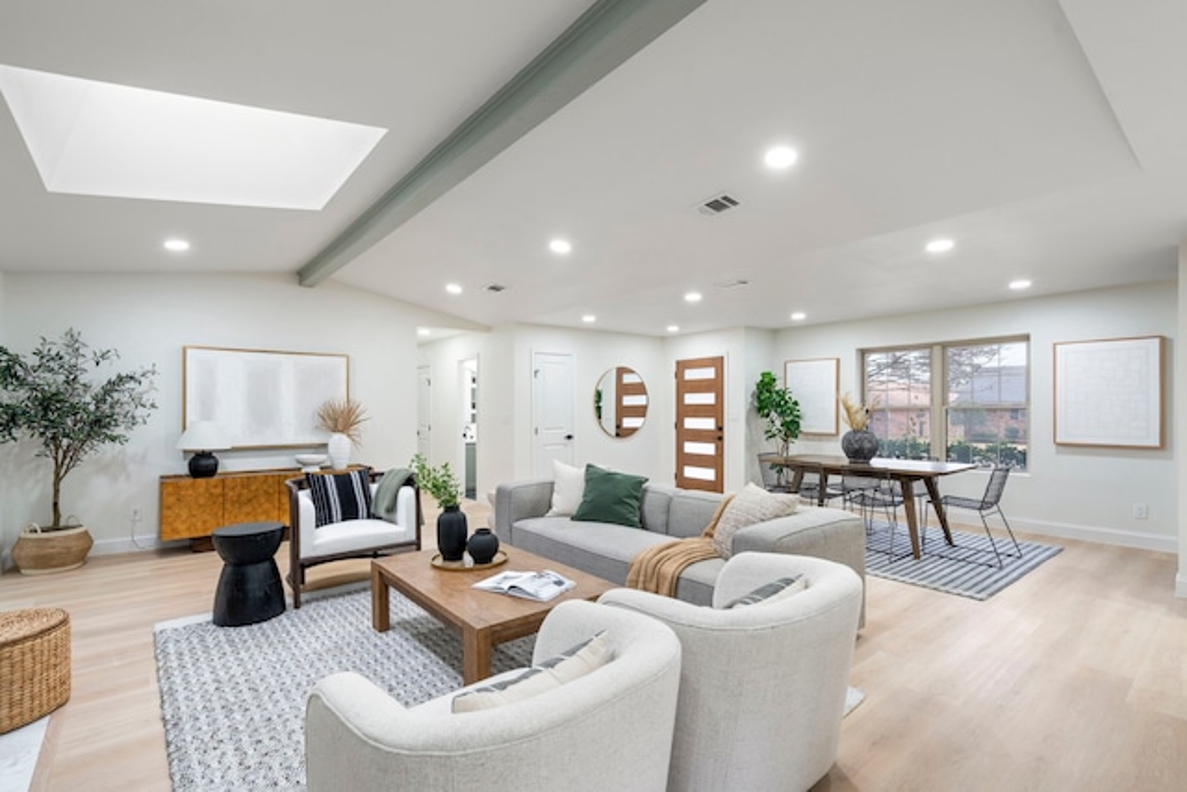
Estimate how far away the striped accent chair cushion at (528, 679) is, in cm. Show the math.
Edges: (451, 712), (611, 643)
Real size ≈ 37.4 cm
Size in pixels = √((611 - 451)² + (712 - 643)²) = 174 px
Focal length ≈ 570 px
Depth = focal length × real size / size in pixels = 570 × 37.4 / 174 = 122.5 cm
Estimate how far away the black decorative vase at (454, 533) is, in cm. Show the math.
Edges: (453, 504), (453, 562)
Real size ≈ 29.6 cm
Size in pixels = 562 - 504 = 58 px
Depth = focal length × real size / size in pixels = 570 × 29.6 / 58 = 290.9 cm
